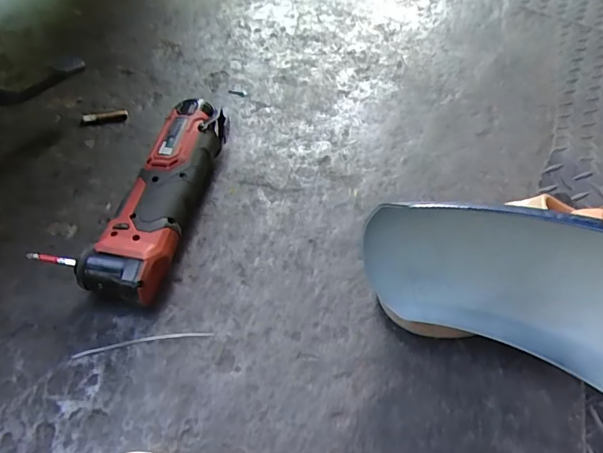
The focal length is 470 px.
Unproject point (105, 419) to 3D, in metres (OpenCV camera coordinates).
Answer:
(-0.146, 0.144, 0.347)

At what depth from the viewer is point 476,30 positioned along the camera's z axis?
73.1cm

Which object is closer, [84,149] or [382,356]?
[382,356]

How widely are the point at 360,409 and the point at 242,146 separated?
0.305m

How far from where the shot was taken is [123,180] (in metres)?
0.486

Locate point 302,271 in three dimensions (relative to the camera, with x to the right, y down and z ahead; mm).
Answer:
(1, 42, 435)

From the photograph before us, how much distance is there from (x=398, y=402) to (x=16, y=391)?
29.4cm

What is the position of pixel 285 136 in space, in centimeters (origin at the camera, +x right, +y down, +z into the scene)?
(-1.8, -10.3, 53.4)

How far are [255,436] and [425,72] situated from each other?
507mm

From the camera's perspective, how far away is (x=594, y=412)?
1.196ft

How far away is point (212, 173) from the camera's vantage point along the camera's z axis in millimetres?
494

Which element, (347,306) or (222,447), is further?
(347,306)

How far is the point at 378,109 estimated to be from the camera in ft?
1.893

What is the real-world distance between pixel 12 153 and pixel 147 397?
12.17 inches

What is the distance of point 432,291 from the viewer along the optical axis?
0.364 m

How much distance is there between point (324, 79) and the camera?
605 mm

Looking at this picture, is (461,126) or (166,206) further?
(461,126)

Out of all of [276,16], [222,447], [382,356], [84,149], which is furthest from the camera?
[276,16]

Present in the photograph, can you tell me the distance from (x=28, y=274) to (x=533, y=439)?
17.17 inches

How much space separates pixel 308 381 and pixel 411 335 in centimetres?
9.7

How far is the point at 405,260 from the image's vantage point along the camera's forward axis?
0.362m

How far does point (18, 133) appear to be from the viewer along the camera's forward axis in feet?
1.677

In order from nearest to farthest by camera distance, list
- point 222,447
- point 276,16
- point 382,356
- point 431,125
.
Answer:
point 222,447 < point 382,356 < point 431,125 < point 276,16
